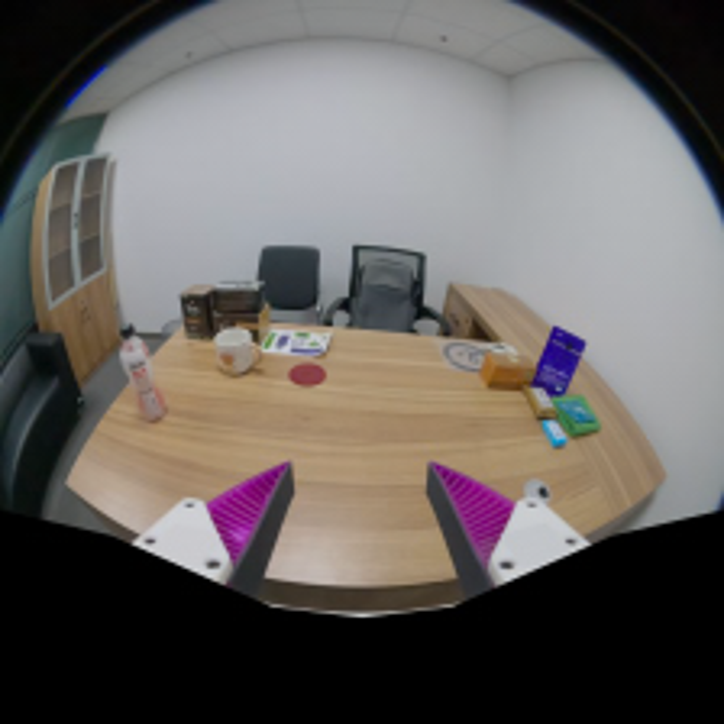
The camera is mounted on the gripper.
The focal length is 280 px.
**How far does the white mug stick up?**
0.088 m

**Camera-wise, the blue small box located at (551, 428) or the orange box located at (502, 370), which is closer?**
The blue small box

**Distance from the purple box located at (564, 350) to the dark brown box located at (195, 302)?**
1.066 m

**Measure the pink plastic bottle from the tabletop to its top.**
0.207 m

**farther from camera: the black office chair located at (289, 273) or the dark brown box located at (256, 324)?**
The black office chair

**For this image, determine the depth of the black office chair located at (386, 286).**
1.437 m

